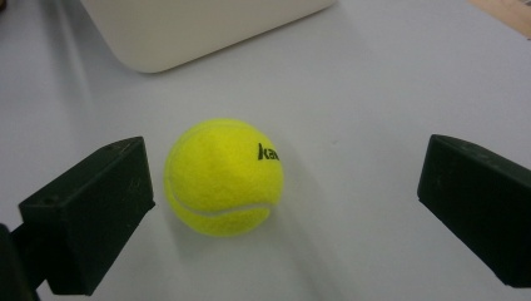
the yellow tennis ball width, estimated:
6.1 cm
